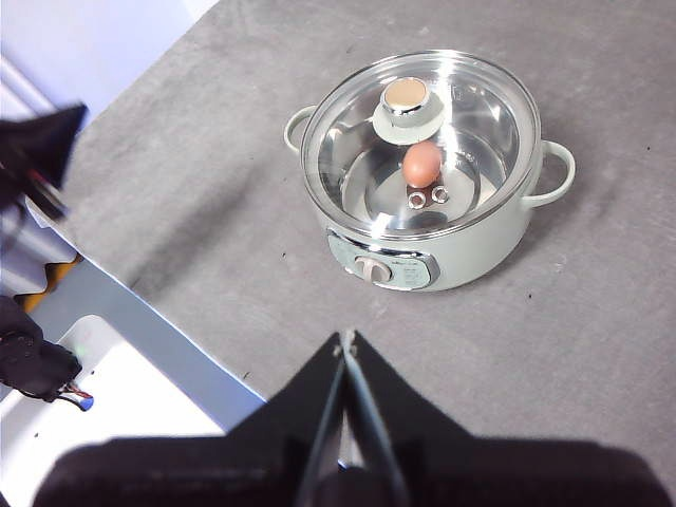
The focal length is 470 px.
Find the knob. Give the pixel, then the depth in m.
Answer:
(407, 102), 0.431 m

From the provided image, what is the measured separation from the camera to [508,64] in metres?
0.685

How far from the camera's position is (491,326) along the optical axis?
0.512 metres

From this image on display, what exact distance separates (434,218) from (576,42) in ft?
1.184

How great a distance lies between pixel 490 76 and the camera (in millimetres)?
493

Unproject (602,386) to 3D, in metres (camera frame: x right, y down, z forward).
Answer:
(0.246, 0.129, 0.460)

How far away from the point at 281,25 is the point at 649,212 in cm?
66.0

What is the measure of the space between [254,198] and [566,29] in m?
0.513

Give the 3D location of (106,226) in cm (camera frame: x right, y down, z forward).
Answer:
(-35.6, -3.8, 71.0)

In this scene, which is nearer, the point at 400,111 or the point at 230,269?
the point at 400,111

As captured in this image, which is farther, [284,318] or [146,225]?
[146,225]

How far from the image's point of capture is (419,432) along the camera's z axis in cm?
8.0

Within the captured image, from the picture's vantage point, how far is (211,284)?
619mm

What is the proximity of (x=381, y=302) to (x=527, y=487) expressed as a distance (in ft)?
1.650

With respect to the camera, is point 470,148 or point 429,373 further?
point 470,148

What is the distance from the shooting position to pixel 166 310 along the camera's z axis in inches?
24.15

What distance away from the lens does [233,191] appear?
0.687 metres

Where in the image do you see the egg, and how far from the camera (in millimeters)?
[421, 165], 523 millimeters

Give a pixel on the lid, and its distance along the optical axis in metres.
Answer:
(475, 117), 0.524 metres

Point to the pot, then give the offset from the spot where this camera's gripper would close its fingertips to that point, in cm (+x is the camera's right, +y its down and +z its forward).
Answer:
(454, 248), offset (10.1, -2.9, 31.1)

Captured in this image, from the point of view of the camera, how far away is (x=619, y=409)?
17.62 inches
